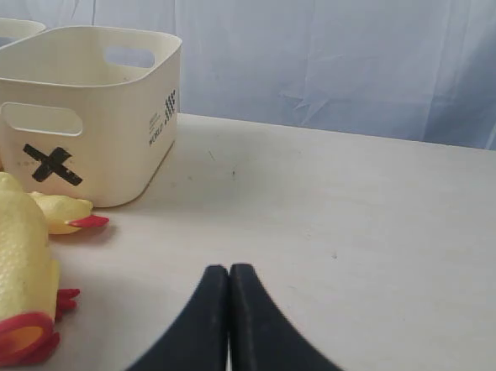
Query: How far are the tips of the gripper jaws from the chicken at (2, 260)?
Result: 216mm
